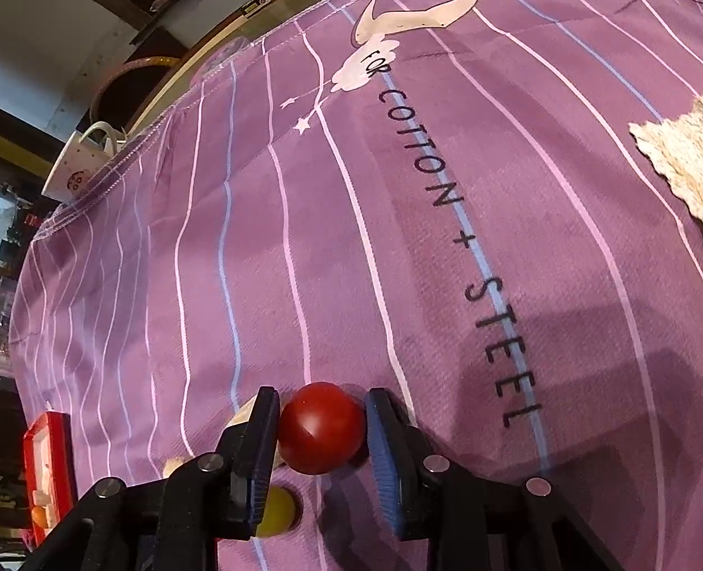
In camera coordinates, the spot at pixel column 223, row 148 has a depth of 9.8 in.
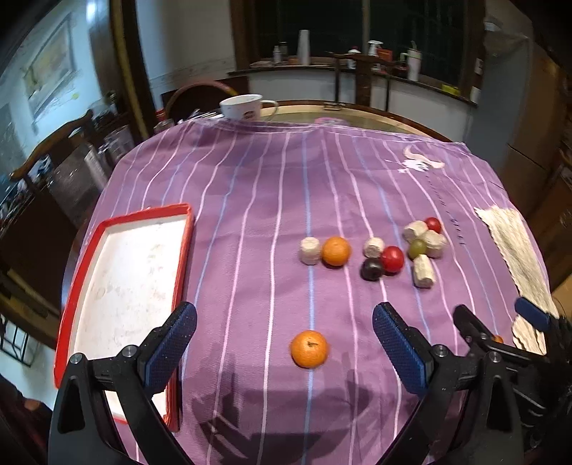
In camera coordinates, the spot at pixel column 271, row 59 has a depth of 47.4 in.
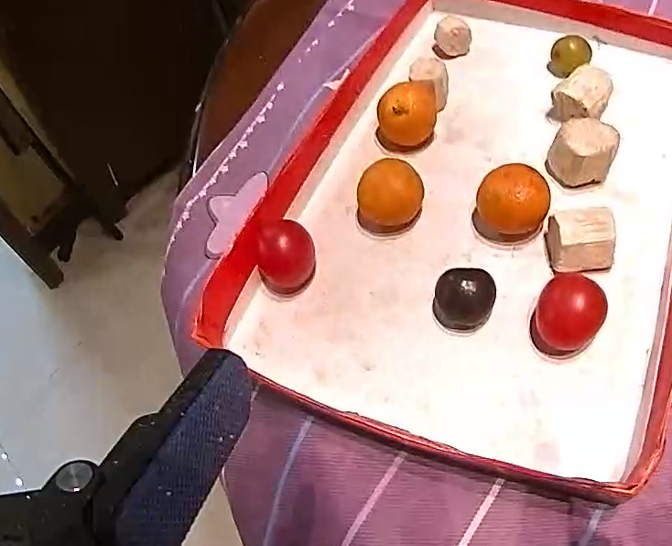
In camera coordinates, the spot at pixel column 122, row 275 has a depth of 52.7 in.
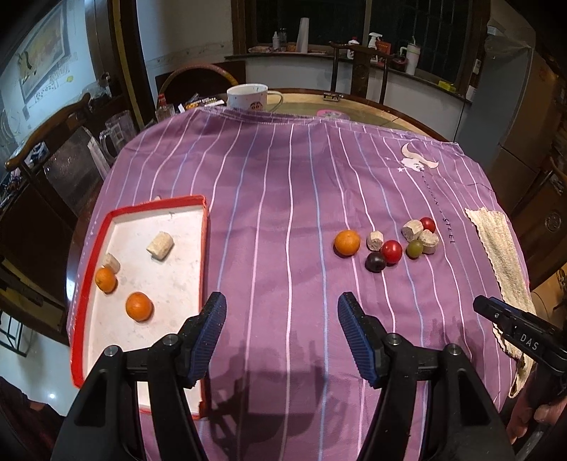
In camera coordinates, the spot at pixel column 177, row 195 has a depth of 13.6 in.
